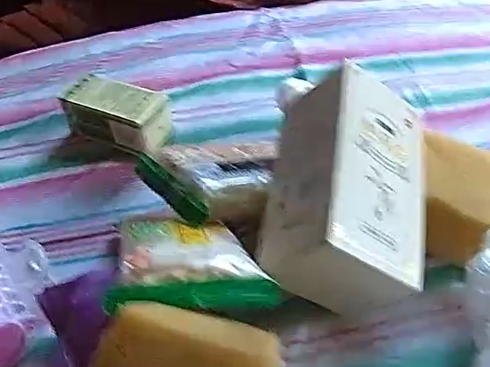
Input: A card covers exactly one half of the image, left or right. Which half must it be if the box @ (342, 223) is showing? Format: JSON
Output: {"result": "left"}
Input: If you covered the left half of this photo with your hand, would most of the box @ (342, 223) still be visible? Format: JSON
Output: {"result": "yes"}
